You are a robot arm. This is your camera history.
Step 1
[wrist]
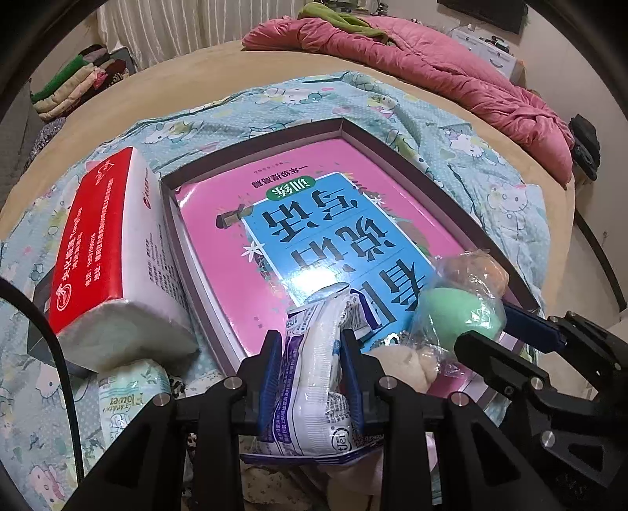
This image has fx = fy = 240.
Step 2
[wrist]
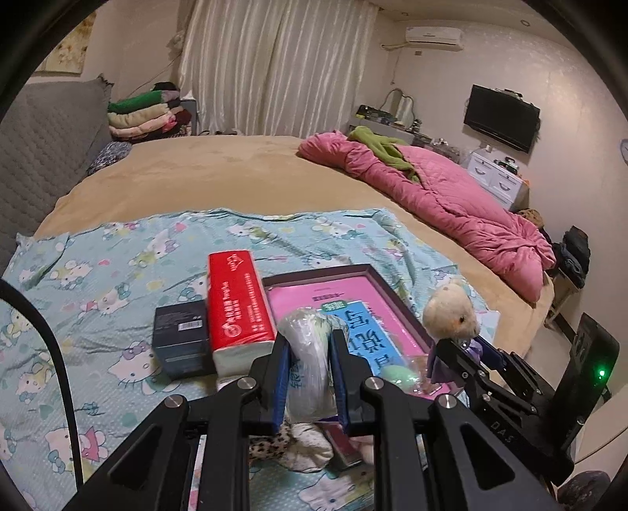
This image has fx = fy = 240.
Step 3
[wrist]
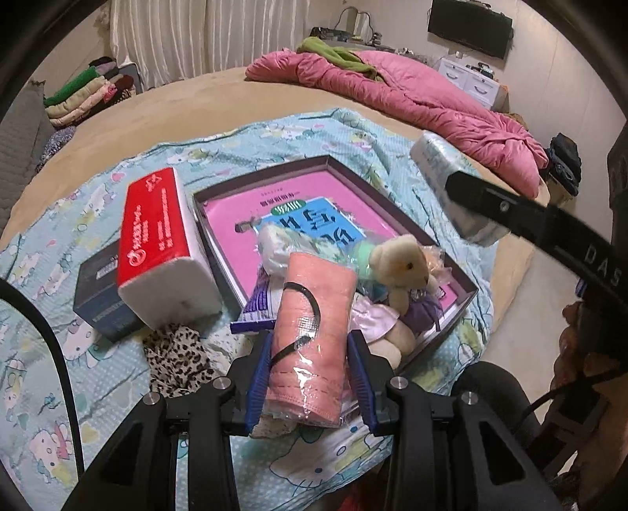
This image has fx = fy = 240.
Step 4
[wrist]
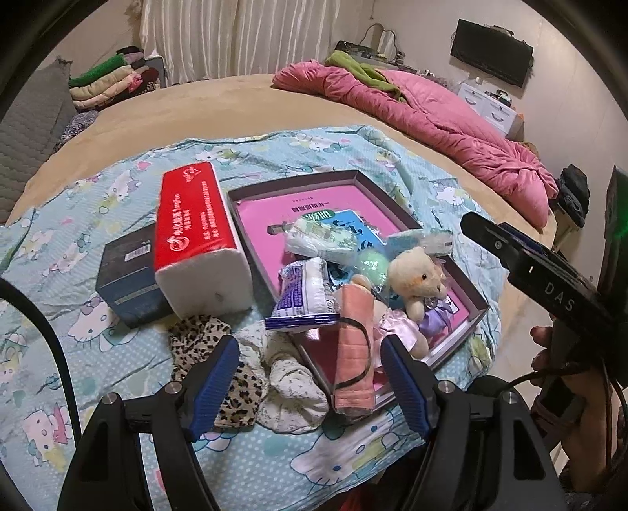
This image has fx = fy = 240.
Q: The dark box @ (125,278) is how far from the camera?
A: about 6.7 inches
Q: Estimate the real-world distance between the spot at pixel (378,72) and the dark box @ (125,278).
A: about 50.9 inches
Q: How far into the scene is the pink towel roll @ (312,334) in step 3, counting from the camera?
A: about 4.2 inches
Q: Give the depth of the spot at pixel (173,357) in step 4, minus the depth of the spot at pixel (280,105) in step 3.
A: -16.0 inches
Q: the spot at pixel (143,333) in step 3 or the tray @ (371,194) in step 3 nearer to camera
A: the spot at pixel (143,333) in step 3
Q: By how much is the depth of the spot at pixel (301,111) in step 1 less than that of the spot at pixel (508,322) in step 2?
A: 5.5 inches
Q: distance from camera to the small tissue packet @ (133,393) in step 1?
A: about 3.8 inches
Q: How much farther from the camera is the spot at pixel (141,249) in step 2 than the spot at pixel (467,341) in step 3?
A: 7.8 inches
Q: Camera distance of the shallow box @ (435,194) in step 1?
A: about 8.0 inches
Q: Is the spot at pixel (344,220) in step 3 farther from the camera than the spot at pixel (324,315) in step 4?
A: yes
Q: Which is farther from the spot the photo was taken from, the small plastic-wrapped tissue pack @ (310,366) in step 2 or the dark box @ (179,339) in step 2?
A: the dark box
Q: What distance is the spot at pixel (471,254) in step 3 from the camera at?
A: about 11.7 inches
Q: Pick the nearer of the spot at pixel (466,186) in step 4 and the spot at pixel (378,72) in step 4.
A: the spot at pixel (466,186) in step 4
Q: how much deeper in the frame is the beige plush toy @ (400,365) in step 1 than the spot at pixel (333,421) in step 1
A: about 1.2 inches
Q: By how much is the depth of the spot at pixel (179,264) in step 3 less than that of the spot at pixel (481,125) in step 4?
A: 18.3 inches
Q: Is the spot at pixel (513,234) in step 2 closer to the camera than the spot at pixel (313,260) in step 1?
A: no
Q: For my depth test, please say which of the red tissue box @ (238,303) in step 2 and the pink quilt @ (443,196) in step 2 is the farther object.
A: the pink quilt
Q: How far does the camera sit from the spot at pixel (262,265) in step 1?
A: about 7.1 inches
